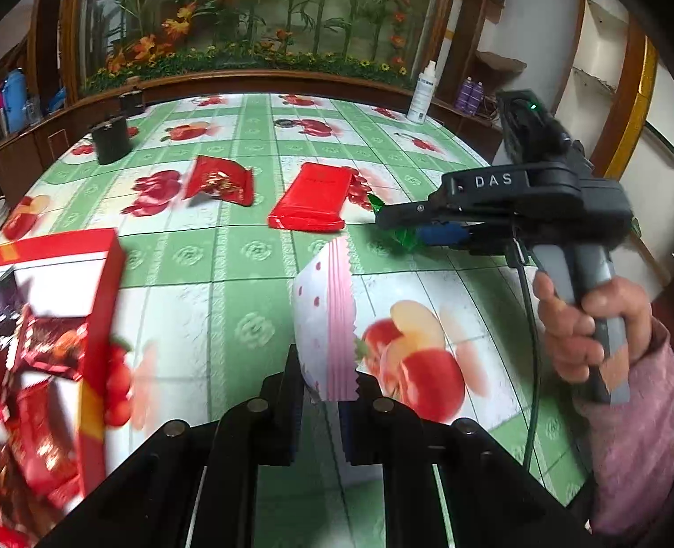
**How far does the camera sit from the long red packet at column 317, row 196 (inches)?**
~9.1 inches

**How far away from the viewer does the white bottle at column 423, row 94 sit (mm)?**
~533 millimetres

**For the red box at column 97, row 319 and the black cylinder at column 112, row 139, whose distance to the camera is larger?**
The black cylinder

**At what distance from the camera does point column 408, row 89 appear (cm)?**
~118.5 centimetres

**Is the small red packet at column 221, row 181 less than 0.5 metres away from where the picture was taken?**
Yes

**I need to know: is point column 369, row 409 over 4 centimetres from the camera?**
Yes

